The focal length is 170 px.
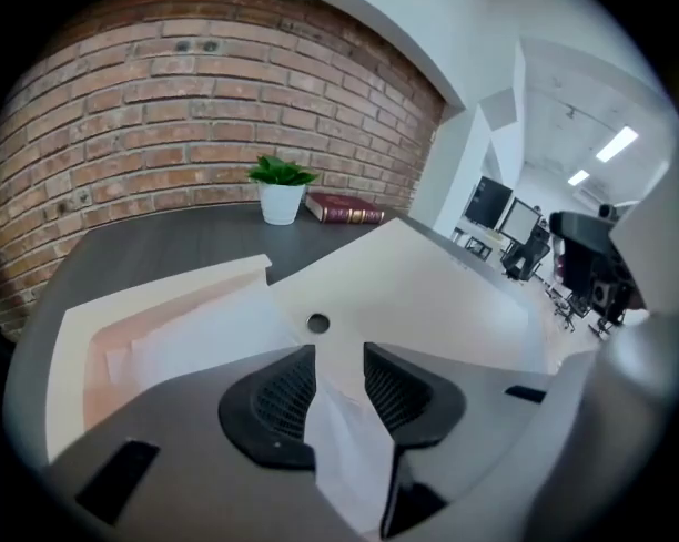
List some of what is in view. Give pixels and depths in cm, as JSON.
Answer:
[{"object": "sheet", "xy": [198, 331], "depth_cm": 13.0}]

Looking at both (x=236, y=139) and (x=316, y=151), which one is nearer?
(x=236, y=139)

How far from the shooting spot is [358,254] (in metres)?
0.28

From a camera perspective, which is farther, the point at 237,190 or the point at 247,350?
the point at 237,190

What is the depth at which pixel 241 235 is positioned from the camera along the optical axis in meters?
0.31

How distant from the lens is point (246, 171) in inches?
16.00

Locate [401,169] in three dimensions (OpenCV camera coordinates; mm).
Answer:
(312, -518, 741)

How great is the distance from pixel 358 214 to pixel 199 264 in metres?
0.41

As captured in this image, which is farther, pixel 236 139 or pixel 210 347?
pixel 236 139

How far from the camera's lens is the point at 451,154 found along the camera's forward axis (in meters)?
0.70

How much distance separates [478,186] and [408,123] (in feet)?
4.16

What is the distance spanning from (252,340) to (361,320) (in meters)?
0.12

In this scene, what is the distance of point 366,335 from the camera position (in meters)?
0.19

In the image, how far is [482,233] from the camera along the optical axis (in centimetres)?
116.1

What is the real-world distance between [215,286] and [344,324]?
14.8 centimetres

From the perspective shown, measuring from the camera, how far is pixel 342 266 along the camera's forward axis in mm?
255

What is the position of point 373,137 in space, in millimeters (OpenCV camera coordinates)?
(136, -534, 557)

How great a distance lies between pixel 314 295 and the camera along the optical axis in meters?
0.21
